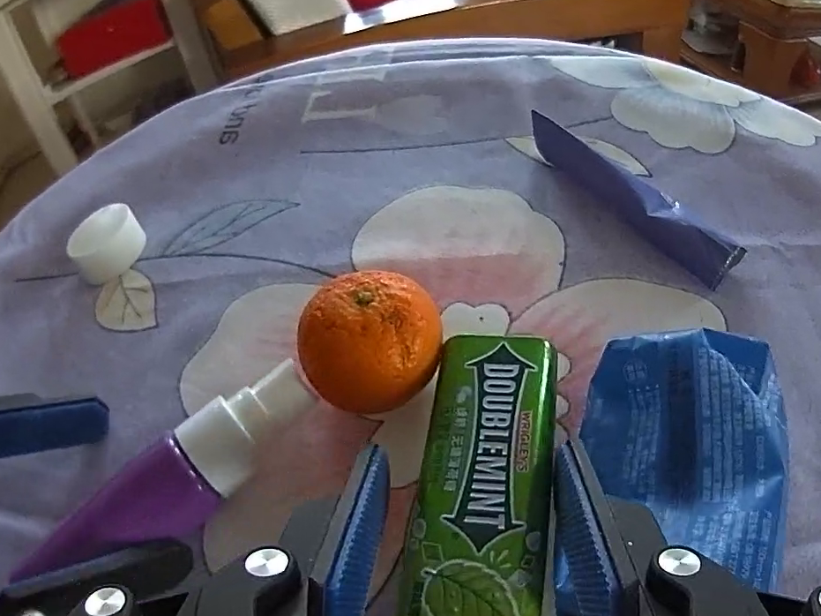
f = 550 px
Prompt: In a nearest-first ordering of the long dark blue wrapper @ (638, 202) and the crumpled blue wrapper @ (700, 445) by distance from the camera, would placing the crumpled blue wrapper @ (700, 445) second be wrong or correct?
Response: wrong

Prompt: Consider two statements: the orange @ (371, 341) is to the right of the crumpled blue wrapper @ (700, 445), and the orange @ (371, 341) is to the left of the crumpled blue wrapper @ (700, 445). Which statement holds, the first claim or the second claim?
Response: the second claim

Prompt: Would moving the orange @ (371, 341) leftward in the camera view bring it horizontally closer to the long dark blue wrapper @ (638, 202)?
Response: no

Prompt: Turning the picture 90 degrees clockwise into portrait, which half would hold the long dark blue wrapper @ (638, 202), the top or bottom?
Response: bottom

Prompt: If the photo is cropped starting at the upper edge, would the orange @ (371, 341) be removed before the long dark blue wrapper @ (638, 202)?
Response: no

